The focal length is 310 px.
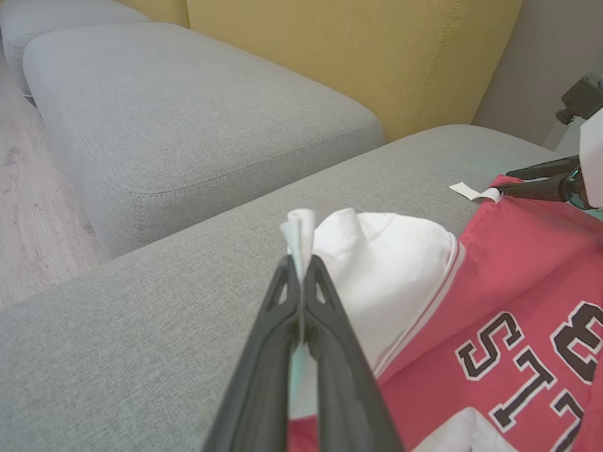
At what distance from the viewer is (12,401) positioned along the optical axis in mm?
171

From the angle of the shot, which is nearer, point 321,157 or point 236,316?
point 236,316

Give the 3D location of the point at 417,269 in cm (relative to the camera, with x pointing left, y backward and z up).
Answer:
(-5.3, -13.9, -2.0)

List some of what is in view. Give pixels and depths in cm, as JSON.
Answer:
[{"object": "sleeve", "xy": [387, 263], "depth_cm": 13.6}, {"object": "yellow backrest", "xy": [350, 57], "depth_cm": 72.5}]

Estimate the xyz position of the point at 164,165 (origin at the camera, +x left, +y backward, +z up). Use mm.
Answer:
(193, -433, 85)

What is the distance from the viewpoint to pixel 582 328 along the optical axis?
0.226 m

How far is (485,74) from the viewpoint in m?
0.728

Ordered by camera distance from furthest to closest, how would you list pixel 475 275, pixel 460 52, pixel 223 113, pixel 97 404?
pixel 460 52 → pixel 223 113 → pixel 475 275 → pixel 97 404

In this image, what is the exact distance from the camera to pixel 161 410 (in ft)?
0.558

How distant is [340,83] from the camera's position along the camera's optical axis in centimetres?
77.1

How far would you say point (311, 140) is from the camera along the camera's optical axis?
0.546 meters

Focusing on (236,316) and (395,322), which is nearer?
(395,322)

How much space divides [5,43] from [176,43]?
0.811 meters

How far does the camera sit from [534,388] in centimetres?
18.7

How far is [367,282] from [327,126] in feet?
1.623

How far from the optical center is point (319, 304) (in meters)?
0.080

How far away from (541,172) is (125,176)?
51.8 cm

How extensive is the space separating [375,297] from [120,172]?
43.1cm
